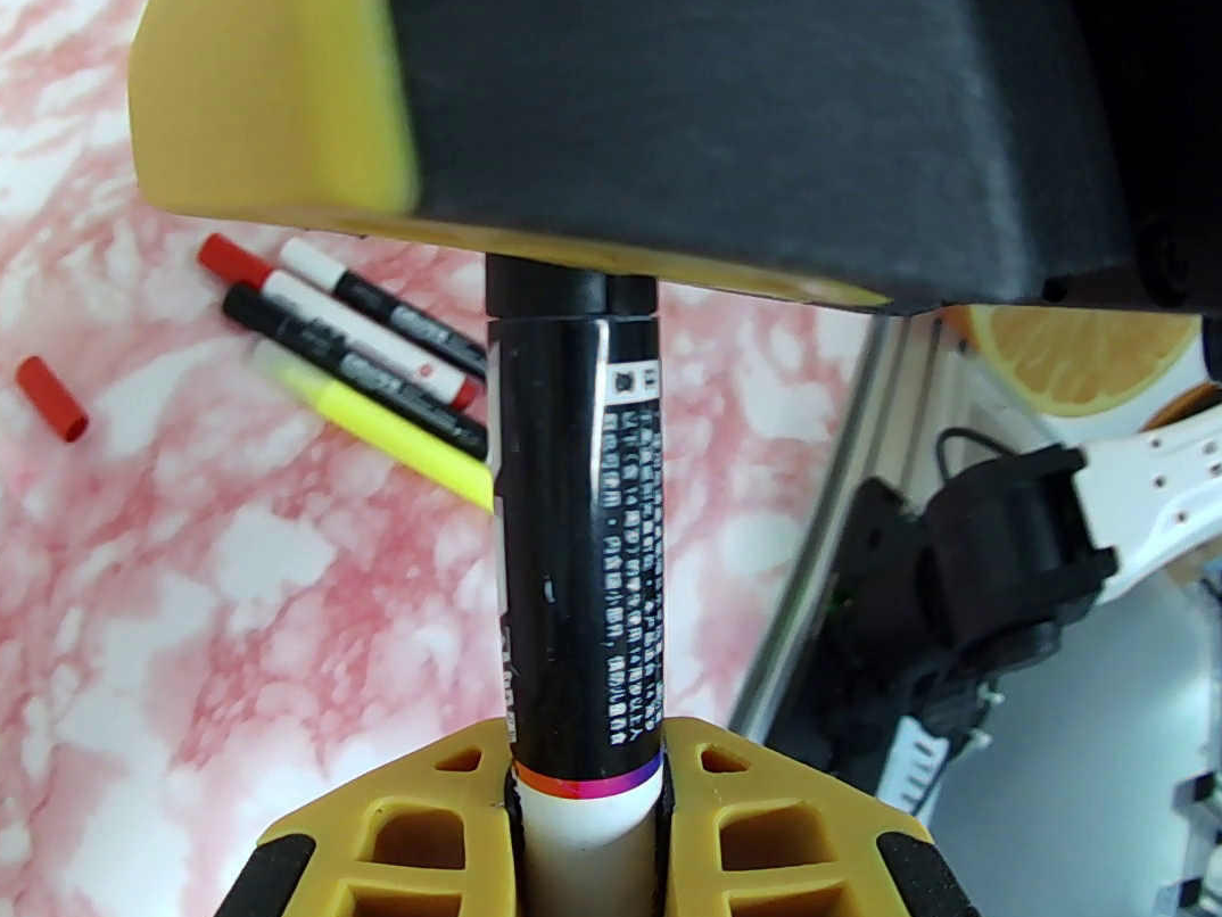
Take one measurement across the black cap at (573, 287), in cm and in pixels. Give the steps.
Real size ≈ 1.4 cm
Edge pixels: (486, 287), (657, 287)
Apparent size = 657 - 486 = 171 px
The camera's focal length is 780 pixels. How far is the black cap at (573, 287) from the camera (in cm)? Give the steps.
Distance = focal length * real size / apparent size = 780 * 1.4 / 171 = 6.4 cm
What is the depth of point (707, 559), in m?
0.36
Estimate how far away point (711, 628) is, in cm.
34.0
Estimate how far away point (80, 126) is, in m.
0.33
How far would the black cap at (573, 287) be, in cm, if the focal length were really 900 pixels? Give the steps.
Distance = focal length * real size / apparent size = 900 * 1.4 / 171 = 7.4 cm
